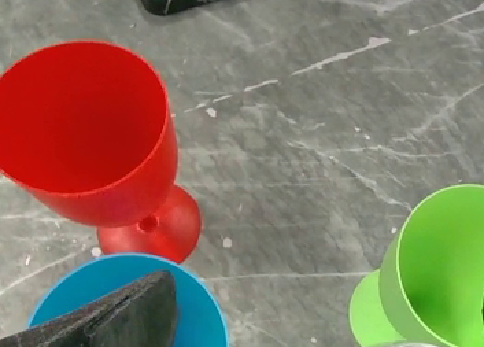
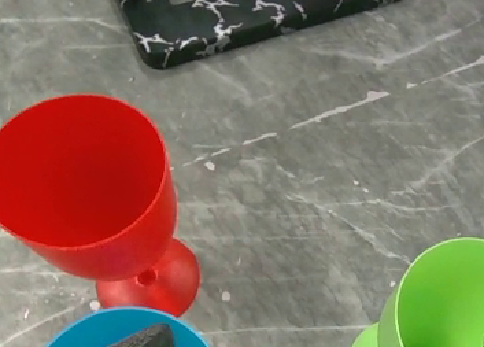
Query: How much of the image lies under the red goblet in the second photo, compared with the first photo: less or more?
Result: Less.
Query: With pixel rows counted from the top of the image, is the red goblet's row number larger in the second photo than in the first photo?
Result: Yes.
